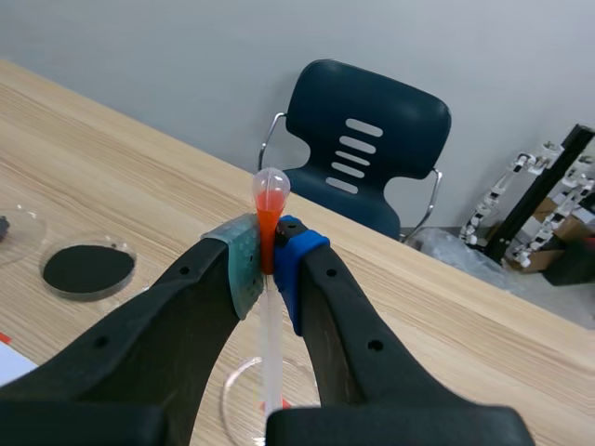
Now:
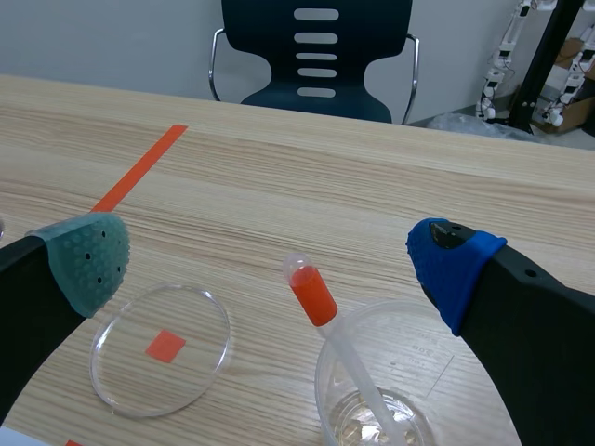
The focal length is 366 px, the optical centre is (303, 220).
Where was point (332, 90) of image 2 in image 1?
[355, 187]
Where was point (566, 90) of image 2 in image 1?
[536, 239]
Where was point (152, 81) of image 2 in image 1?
[205, 132]
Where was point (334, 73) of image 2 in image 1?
[362, 175]
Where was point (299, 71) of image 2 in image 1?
[333, 164]
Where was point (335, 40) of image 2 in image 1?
[372, 151]
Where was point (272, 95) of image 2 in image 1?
[304, 175]
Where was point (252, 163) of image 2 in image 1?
hidden
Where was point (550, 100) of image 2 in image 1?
[522, 243]
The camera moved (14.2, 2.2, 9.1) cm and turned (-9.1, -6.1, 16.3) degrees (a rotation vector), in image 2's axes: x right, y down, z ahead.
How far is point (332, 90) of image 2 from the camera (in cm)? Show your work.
In image 1: (355, 187)
Lens distortion: small
Without the rotation = (355, 187) rotated by (9.1, 6.1, -16.3) degrees = (377, 107)
Shift in x = 377 - 332 = 45 px
Pixels from centre = 377 - 303 = 74 px
Depth = (focal length · move right - pixels from centre · move ahead) / shift = (366 · 14.2 - 74 · 9.1) / 45 = (5197.2 - 673.4) / 45 = 4523.8 / 45 = 100.5 cm
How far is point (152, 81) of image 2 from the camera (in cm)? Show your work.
In image 1: (205, 132)
Lens distortion: small
Without the rotation = (205, 132) rotated by (9.1, 6.1, -16.3) degrees = (213, 98)
Shift in x = 213 - 152 = 61 px
Pixels from centre = 213 - 303 = -90 px
Depth = (focal length · move right - pixels from centre · move ahead) / shift = (366 · 14.2 - (-90) · 9.1) / 61 = (5197.2 - (-819)) / 61 = 6016.2 / 61 = 98.6 cm
